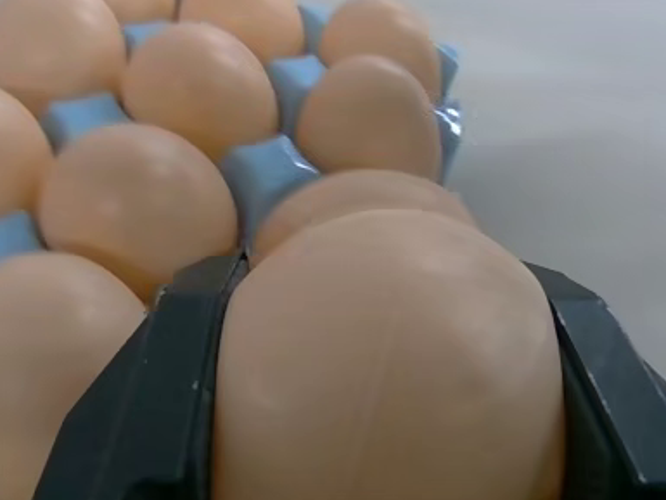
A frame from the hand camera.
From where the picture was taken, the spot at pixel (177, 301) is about 2.9 inches away.
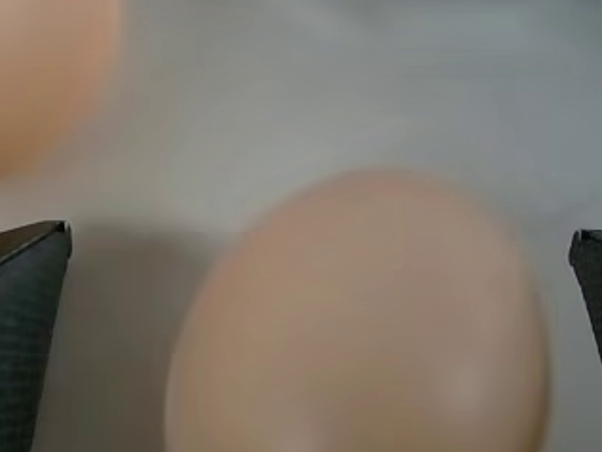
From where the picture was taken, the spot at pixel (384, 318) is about 3.0 inches away.
